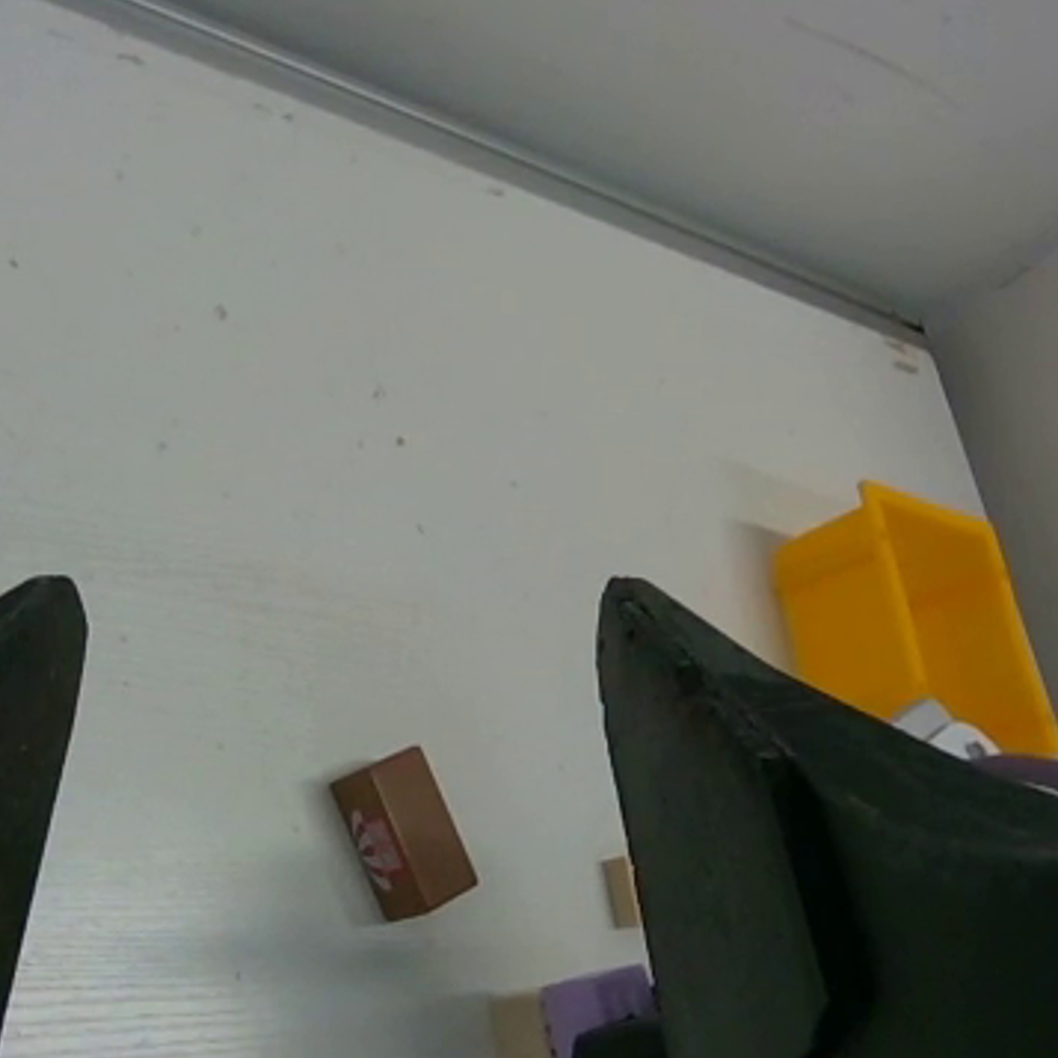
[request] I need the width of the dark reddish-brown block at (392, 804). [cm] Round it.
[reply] 4 centimetres
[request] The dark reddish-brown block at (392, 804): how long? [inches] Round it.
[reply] 2 inches
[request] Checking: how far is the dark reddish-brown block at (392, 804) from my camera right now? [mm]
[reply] 430 millimetres
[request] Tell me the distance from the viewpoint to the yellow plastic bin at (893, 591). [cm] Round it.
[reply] 59 centimetres
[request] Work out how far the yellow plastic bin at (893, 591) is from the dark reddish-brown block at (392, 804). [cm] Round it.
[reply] 31 centimetres
